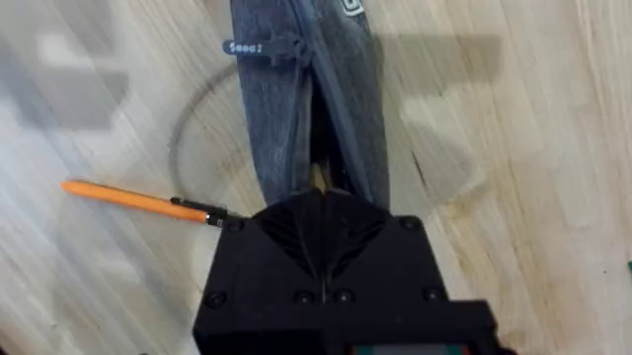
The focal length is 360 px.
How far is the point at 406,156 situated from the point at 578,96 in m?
0.13

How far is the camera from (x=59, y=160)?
10.91 inches

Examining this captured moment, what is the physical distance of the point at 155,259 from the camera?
0.30 metres

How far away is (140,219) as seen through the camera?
29.3cm

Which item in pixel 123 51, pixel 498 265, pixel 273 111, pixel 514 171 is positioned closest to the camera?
pixel 273 111

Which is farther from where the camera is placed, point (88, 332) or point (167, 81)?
point (88, 332)

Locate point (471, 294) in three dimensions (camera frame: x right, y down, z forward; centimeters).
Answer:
(13.2, 10.7, 31.5)

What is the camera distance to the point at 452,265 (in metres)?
0.31

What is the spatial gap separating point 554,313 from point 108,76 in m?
0.41

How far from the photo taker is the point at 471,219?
0.961 feet

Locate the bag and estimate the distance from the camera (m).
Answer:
[295, 108], 0.197 m

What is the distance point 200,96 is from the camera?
0.863 ft

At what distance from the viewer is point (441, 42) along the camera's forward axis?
0.827 feet

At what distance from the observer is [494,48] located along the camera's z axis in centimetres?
25.3

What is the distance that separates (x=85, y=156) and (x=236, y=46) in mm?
159

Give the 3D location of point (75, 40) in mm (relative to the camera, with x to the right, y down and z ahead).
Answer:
(-171, -92, 251)

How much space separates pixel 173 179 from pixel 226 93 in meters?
0.08

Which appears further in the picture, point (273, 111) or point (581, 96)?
point (581, 96)
